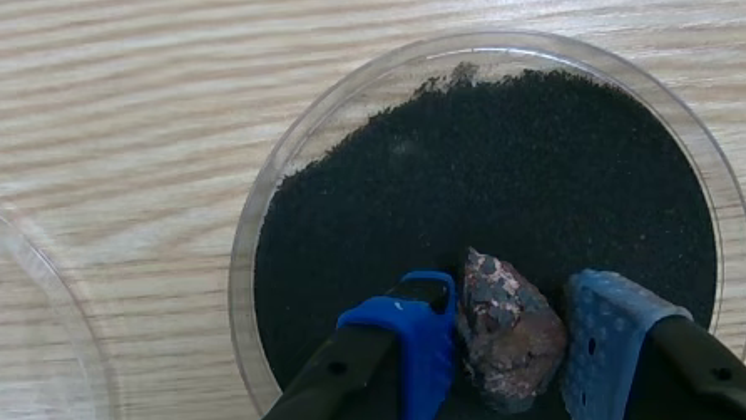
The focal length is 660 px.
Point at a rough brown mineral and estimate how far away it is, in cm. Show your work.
Position in the image: (514, 337)
Edge pixels: (457, 326), (565, 342)
Apparent span = sqrt((565 - 457)^2 + (342 - 326)^2) = 109 px
Real span ≈ 2.3 cm
Depth = focal length * real span / apparent span = 660 * 2.3 / 109 = 13.9 cm
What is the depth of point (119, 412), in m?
0.127
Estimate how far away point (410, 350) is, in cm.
11.6
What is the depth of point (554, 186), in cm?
12.0
